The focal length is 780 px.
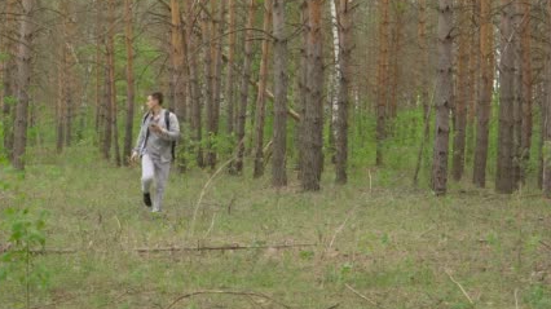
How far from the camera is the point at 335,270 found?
24.4 feet

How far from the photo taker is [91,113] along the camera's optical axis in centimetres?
4119

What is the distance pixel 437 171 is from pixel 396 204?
7.03ft

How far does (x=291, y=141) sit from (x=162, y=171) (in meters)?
16.1

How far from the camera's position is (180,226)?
9768 millimetres

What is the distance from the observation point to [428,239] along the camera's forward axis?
937cm

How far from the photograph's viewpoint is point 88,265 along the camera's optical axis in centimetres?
715

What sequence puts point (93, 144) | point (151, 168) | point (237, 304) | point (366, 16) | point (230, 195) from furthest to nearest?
point (366, 16), point (93, 144), point (230, 195), point (151, 168), point (237, 304)

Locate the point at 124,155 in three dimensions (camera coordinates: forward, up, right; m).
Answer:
(24.52, -0.04, -4.77)

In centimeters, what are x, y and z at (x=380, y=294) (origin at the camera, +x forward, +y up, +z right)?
(677, -120, 90)

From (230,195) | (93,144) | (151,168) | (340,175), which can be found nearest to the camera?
(151,168)

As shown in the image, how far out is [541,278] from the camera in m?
7.21

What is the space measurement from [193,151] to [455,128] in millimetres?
7672

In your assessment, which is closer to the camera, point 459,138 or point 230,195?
point 230,195

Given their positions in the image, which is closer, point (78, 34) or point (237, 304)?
point (237, 304)

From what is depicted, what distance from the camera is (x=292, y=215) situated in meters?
11.5

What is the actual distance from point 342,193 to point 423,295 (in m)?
8.41

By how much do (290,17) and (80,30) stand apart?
25.0ft

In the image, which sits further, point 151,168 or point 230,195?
point 230,195

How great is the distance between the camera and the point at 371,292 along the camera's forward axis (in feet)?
22.4

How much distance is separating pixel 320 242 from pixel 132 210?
3886 millimetres

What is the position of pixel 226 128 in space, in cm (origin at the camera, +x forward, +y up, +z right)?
(2524, 84, -157)

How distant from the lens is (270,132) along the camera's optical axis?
25.9 meters
